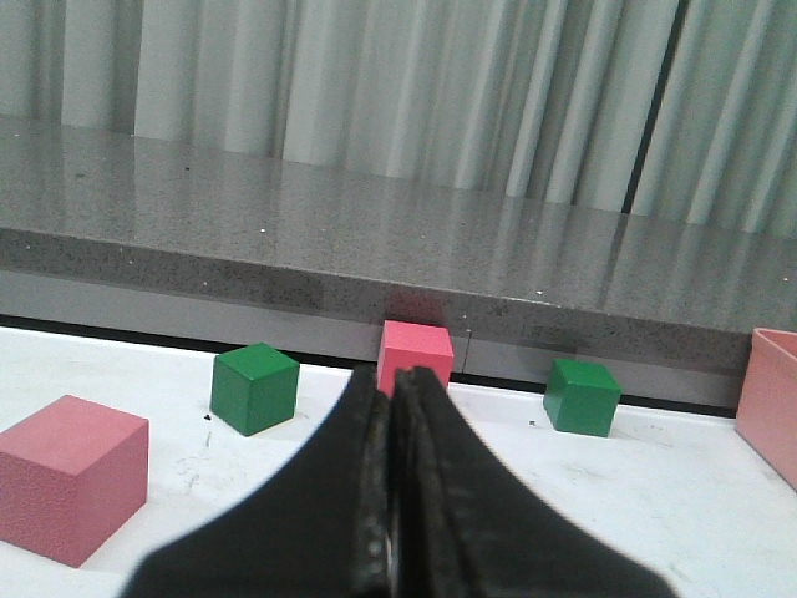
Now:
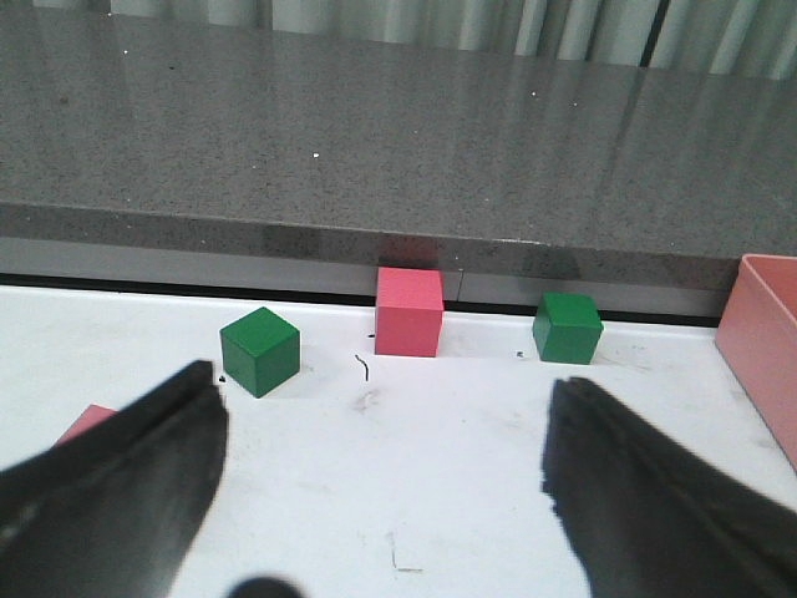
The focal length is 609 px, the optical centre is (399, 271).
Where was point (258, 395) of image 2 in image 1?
[247, 433]
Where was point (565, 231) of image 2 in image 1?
[574, 299]
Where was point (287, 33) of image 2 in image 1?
[296, 162]
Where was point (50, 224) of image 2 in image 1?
[48, 256]
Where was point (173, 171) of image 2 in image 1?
[182, 225]
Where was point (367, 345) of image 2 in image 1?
hidden
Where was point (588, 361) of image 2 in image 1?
[606, 434]
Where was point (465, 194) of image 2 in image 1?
[471, 267]
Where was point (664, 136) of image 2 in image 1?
[655, 253]
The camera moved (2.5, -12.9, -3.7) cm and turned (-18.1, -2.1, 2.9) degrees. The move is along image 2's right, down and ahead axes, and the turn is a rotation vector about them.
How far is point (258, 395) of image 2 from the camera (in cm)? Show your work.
Same point in image 1: (247, 433)
Lens distortion: small
Corrected for the turn = (247, 433) rotated by (18.1, 2.1, -2.9) degrees = (279, 243)
Parallax in y = 243 - 395 = -152 px
Pixels from centre = 243 - 271 = -28 px
Depth = (focal length × move down - pixels from centre × move ahead) / parallax = (609 × (-12.9) - (-28) × (-3.7)) / (-152) = (-7856.1 - 103.6) / (-152) = -7959.7 / (-152) = 52.4 cm
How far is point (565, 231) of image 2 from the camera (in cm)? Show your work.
Same point in image 1: (574, 299)
Lens distortion: small
Corrected for the turn = (574, 299) rotated by (18.1, 2.1, -2.9) degrees = (602, 92)
Parallax in y = 92 - 231 = -139 px
Pixels from centre = 92 - 271 = -179 px
Depth = (focal length × move down - pixels from centre × move ahead) / parallax = (609 × (-12.9) - (-179) × (-3.7)) / (-139) = (-7856.1 - 662.3) / (-139) = -8518.4 / (-139) = 61.3 cm
